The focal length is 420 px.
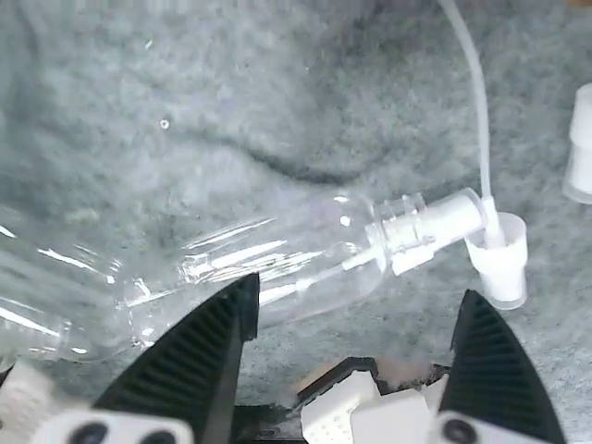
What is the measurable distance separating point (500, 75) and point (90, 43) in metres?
0.135

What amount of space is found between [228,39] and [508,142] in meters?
0.110

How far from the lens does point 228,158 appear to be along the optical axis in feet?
0.530

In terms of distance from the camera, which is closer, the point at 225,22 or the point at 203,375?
the point at 203,375

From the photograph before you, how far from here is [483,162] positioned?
0.166 metres

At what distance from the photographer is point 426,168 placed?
0.548ft

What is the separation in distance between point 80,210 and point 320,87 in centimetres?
10.8

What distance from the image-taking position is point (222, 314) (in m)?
0.113

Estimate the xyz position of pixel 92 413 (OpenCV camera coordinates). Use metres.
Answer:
(-0.036, 0.035, 0.075)

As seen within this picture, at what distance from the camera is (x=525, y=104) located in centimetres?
15.0

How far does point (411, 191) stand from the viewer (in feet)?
0.570

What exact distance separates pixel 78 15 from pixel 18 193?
2.97 inches

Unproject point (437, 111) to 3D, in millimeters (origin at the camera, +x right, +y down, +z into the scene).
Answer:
(52, -39, 152)

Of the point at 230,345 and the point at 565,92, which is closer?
the point at 230,345

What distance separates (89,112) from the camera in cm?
14.8

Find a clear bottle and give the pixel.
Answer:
[278, 260]

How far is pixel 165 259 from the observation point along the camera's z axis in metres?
0.191

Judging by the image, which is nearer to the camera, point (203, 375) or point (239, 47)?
point (203, 375)
